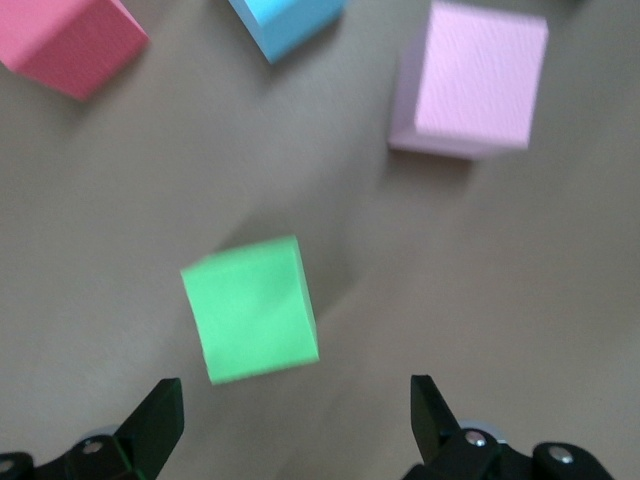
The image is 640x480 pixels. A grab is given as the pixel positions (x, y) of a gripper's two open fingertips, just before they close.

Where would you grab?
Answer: [[186, 314], [329, 291]]

